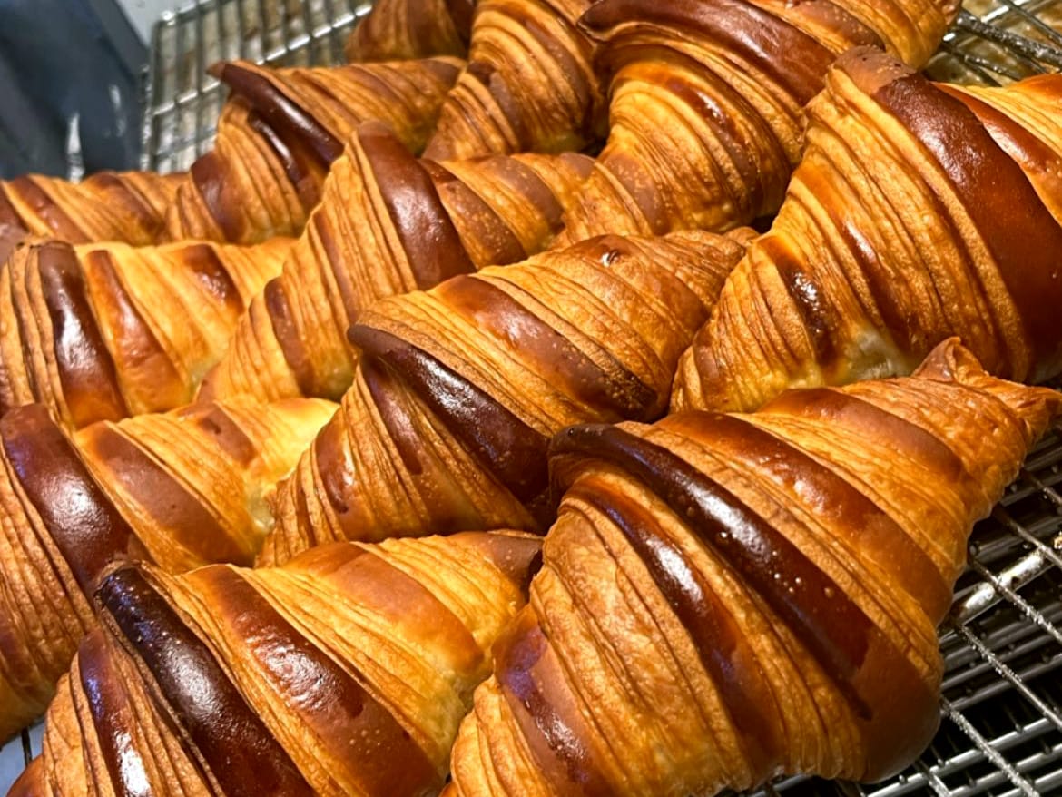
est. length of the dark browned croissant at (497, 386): 13.5 centimeters.
